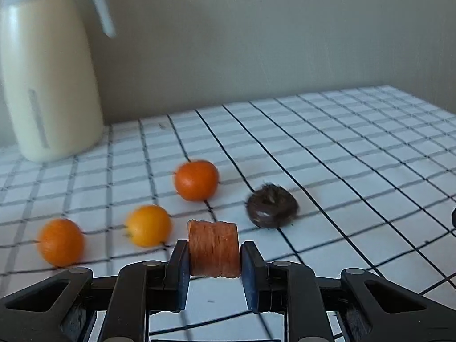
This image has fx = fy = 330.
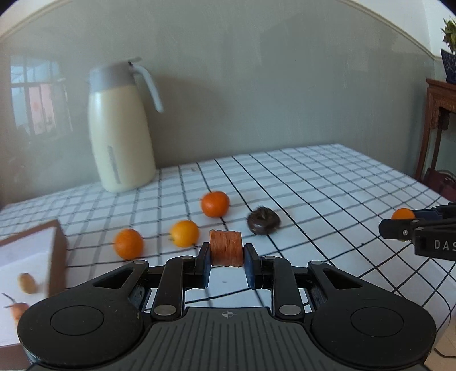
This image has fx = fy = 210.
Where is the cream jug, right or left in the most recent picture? left
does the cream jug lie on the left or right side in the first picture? left
